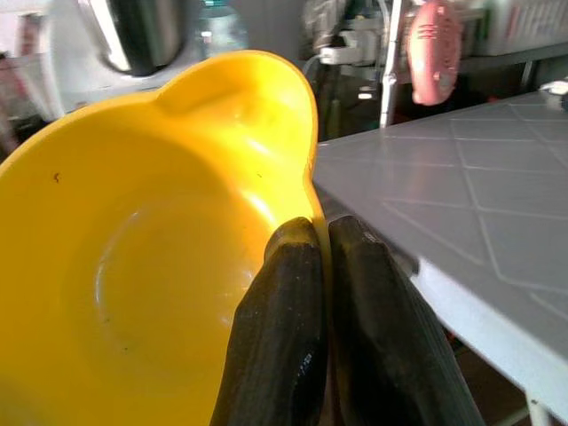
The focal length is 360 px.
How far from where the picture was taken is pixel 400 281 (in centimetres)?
6.5

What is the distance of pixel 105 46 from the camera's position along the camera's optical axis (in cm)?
59.0

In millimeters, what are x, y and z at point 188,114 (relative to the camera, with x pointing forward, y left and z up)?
(120, 33, 31)

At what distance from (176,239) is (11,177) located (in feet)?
0.183

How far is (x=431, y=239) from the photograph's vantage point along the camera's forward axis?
1.029ft

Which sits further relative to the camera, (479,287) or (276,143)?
(479,287)

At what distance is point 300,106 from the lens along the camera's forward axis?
0.349ft

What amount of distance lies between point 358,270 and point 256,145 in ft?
0.236

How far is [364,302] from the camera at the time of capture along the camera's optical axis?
0.062 meters

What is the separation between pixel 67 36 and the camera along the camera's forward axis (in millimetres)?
597

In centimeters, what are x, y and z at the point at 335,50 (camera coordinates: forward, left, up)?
(67.7, -9.5, 29.6)

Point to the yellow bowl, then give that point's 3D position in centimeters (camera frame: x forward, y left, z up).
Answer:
(151, 240), at (13.9, 5.2, -1.3)

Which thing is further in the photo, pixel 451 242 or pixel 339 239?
pixel 451 242

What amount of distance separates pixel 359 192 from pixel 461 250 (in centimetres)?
14.4

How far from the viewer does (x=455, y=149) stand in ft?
1.637

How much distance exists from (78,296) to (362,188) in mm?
340

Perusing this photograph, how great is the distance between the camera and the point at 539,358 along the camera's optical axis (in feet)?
0.707

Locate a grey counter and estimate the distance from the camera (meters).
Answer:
[461, 185], 0.398 meters

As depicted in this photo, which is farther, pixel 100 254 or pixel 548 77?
pixel 548 77
